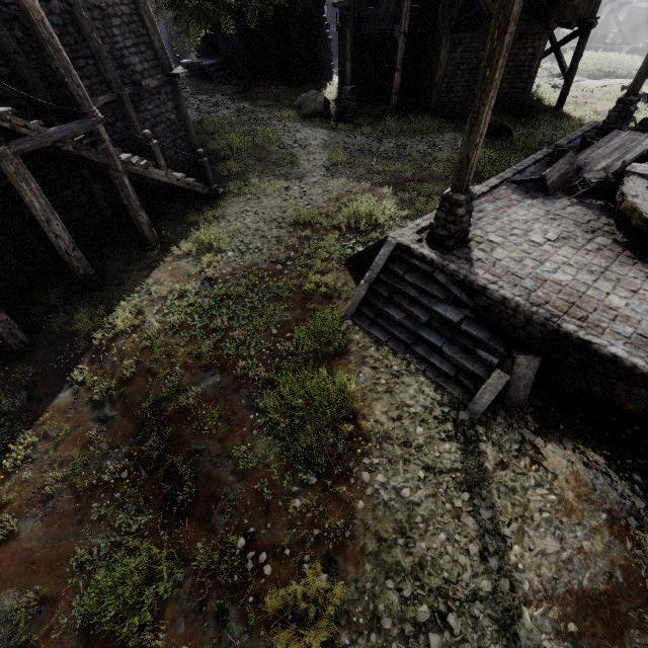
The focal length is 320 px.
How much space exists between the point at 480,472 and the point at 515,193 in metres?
7.86

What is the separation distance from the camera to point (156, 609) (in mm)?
5105

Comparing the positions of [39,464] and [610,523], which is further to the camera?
[39,464]

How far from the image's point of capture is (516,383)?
6.40 meters

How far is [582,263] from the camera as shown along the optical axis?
7109 millimetres

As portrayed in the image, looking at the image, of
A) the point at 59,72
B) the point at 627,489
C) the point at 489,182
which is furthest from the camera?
the point at 489,182

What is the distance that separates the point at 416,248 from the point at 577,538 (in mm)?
5959

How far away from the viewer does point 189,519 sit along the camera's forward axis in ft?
19.4

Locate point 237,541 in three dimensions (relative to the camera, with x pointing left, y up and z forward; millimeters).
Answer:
(1440, -3613, 5391)

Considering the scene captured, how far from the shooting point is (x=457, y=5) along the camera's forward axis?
49.5ft

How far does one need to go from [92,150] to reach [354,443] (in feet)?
32.8

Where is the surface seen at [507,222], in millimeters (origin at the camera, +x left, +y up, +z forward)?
(-4750, 2630, 8375)

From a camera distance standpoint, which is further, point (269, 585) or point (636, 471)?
point (636, 471)

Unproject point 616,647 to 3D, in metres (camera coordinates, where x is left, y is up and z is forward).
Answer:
(-3.79, -4.19, 4.20)

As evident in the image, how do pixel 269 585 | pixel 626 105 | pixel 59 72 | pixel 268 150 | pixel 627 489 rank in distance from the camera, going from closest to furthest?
pixel 269 585, pixel 627 489, pixel 59 72, pixel 626 105, pixel 268 150

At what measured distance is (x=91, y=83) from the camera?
10.1 metres

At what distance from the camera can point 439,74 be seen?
57.3 ft

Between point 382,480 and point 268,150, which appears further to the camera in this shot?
point 268,150

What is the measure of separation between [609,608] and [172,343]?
9.16 metres

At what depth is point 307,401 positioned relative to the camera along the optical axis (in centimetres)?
655

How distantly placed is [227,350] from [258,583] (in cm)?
461

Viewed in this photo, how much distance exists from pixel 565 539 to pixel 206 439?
6315 mm

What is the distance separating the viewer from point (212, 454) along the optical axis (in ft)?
20.5
